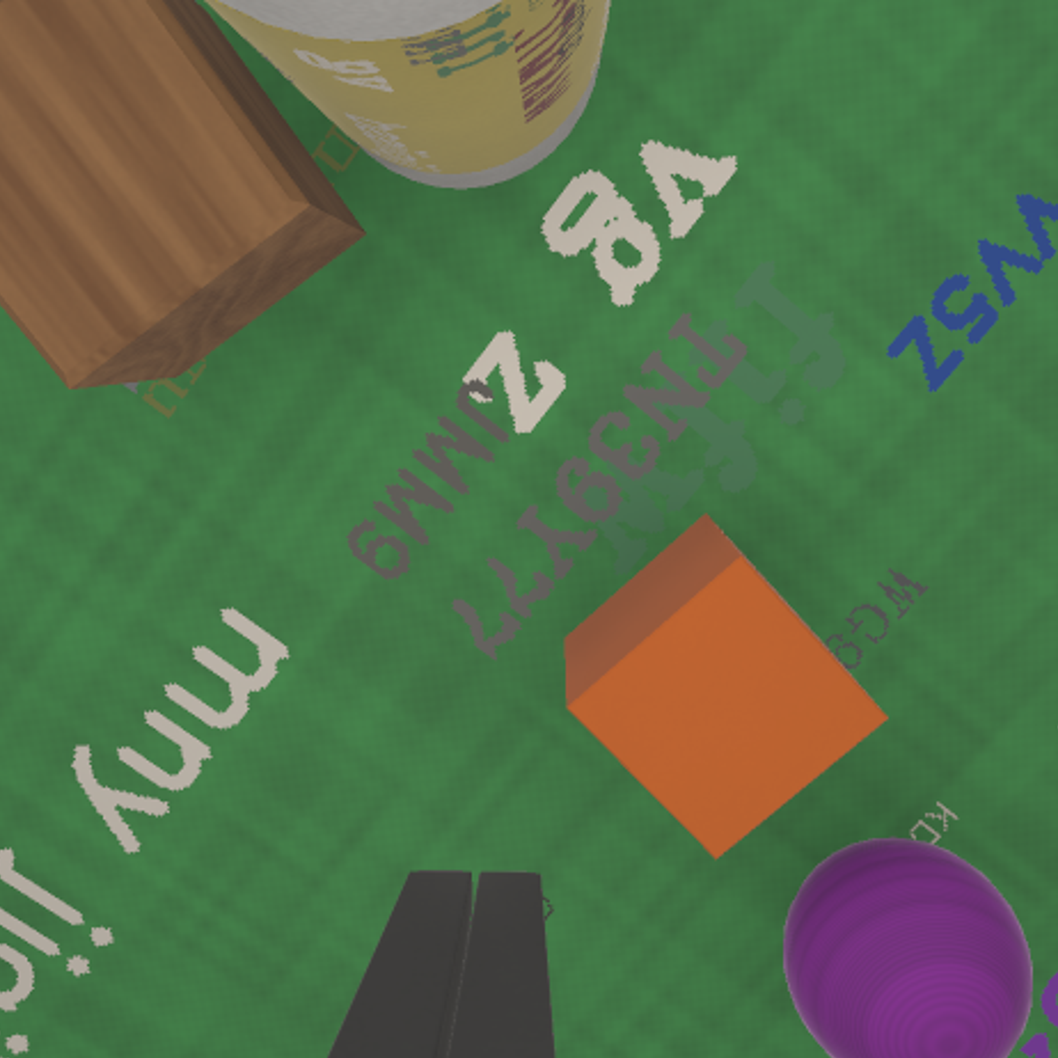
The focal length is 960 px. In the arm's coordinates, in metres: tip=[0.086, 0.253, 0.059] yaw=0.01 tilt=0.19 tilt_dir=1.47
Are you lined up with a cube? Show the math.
Cube: pixel (713, 688)
Where the gripper would land: (507, 668)
Offset right in the image ≈ 0.031 m
Offset up in the image ≈ 0.010 m, after correcting for the viewing angle (in raw pixels, the point is below the landing spot)
Image right, in the arm's axes = (cos(yaw), sin(yaw)) = (cos(0.01), sin(0.01)) = (1.000, 0.010)
Image up, in the arm's axes = (-sin(yaw), cos(yaw)) = (-0.010, 1.000)
Move = offset right × image right + offset up × image up = 0.031 × (1.000, 0.010) + 0.010 × (-0.010, 1.000) = (0.031, 0.010) m
Goal = tip + move = (0.086, 0.253) + (0.031, 0.010) = (0.117, 0.263) m
Length of the move = √(0.031² + 0.010²) = 0.033 m
Lined up (within 0.02 m)? 0.033 ≥ 0.02, so no
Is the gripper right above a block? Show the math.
Block: pixel (111, 179)
Where the gripper would land: (507, 668)
Offset right in the image ≈ -0.046 m
Offset up in the image ≈ 0.075 m
Image right, in the arm's axes = (cos(yaw), sin(yaw)) = (cos(0.01), sin(0.01)) = (1.000, 0.010)
Image up, in the arm's axes = (-sin(yaw), cos(yaw)) = (-0.010, 1.000)
Move = offset right × image right + offset up × image up = -0.046 × (1.000, 0.010) + 0.075 × (-0.010, 1.000) = (-0.047, 0.075) m
Goal = tip + move = (0.086, 0.253) + (-0.047, 0.075) = (0.039, 0.328) m
Length of the move = √((-0.047)² + 0.075²) = 0.089 m
Lined up (within 0.02 m)? 0.089 ≥ 0.02, so no
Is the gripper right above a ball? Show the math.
Ball: pixel (908, 965)
Where the gripper would land: (507, 668)
Offset right in the image ≈ 0.063 m
Offset up in the image ≈ -0.034 m
Image right, in the arm's axes = (cos(yaw), sin(yaw)) = (cos(0.01), sin(0.01)) = (1.000, 0.010)
Image up, in the arm's axes = (-sin(yaw), cos(yaw)) = (-0.010, 1.000)
Move = offset right × image right + offset up × image up = 0.063 × (1.000, 0.010) + (-0.034) × (-0.010, 1.000) = (0.063, -0.033) m
Goal = tip + move = (0.086, 0.253) + (0.063, -0.033) = (0.149, 0.220) m
Length of the move = √(0.063² + (-0.033)²) = 0.071 m
Lined up (within 0.02 m)? 0.071 ≥ 0.02, so no
